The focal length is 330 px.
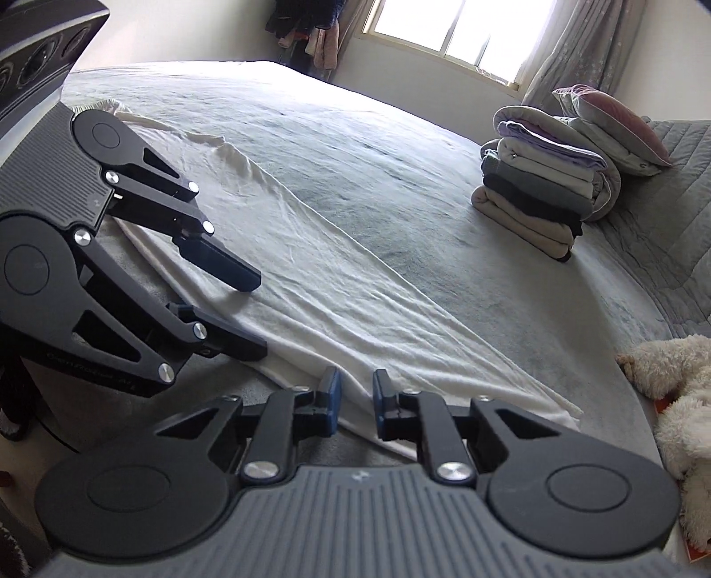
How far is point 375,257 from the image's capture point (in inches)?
10.52

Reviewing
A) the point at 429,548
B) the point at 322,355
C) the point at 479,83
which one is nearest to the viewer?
the point at 429,548

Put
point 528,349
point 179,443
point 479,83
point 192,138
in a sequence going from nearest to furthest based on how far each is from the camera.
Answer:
1. point 179,443
2. point 528,349
3. point 192,138
4. point 479,83

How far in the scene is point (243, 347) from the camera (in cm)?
15.3

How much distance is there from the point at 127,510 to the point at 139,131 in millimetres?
485

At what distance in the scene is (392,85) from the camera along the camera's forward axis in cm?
237.0

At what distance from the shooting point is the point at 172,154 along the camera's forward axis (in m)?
0.318

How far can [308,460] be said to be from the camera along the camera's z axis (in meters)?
0.131

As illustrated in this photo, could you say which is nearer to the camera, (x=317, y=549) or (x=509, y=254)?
(x=317, y=549)

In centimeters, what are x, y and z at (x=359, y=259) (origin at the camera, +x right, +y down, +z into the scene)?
(0.1, -2.8, 26.1)

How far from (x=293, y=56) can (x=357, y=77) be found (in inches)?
23.75

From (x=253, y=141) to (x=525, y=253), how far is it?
0.436 metres

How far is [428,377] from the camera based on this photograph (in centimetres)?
18.7

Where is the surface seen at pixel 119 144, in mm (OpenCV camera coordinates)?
(-119, -75, 120)

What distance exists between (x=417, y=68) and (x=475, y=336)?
109.80 inches

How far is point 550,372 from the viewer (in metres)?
0.238

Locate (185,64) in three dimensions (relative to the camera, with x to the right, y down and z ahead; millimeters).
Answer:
(-772, -1028, 1057)

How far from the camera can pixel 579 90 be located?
2.892ft

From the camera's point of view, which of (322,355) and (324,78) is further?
(324,78)

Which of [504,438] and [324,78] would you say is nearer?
[504,438]

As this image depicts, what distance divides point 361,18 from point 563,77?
173.7cm

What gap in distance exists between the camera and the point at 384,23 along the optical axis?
2.192 m

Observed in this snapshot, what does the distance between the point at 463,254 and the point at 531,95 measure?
2.343m
